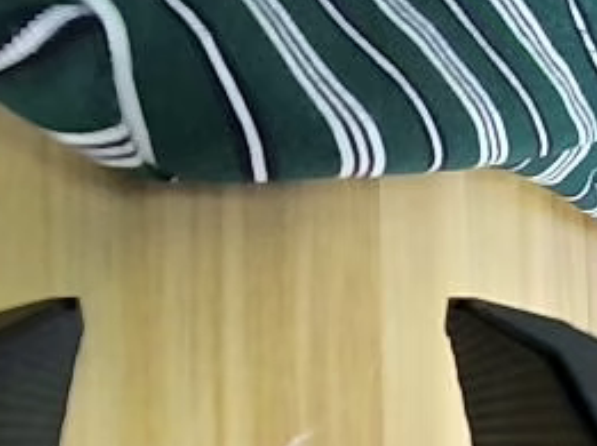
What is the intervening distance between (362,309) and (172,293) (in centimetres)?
6.4

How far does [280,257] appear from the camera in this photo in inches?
6.67

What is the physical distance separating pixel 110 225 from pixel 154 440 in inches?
1.79

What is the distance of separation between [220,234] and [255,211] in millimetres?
12

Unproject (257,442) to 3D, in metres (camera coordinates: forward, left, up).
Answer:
(0.160, 0.010, -0.052)

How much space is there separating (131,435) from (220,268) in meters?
0.042

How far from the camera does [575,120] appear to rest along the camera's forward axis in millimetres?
252

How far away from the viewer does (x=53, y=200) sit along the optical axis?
12.5 cm

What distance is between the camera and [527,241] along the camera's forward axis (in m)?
0.254

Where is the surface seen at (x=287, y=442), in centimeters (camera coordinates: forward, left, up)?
(16.7, 0.3, -5.3)

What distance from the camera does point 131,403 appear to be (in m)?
0.135

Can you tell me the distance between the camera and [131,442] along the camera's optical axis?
134 millimetres

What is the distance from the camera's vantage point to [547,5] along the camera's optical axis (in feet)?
0.782

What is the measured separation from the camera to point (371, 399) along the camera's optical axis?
19.2 centimetres

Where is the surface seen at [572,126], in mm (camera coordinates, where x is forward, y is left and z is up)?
(251, -90, 31)

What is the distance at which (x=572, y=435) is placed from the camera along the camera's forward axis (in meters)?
0.069

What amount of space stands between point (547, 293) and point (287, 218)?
0.131m
